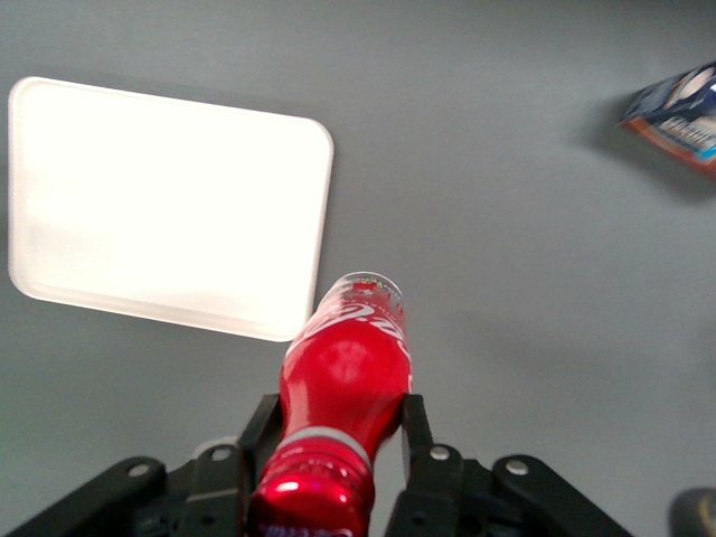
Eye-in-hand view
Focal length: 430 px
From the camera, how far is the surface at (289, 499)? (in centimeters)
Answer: 9.7 centimeters
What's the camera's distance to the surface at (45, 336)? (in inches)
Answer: 22.1 inches
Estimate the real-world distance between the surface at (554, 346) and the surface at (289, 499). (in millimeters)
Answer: 507 millimeters
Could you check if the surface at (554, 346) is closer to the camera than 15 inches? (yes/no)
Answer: no
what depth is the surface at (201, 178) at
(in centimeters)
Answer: 51.4 centimeters
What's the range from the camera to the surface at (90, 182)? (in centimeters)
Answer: 52.1 centimeters
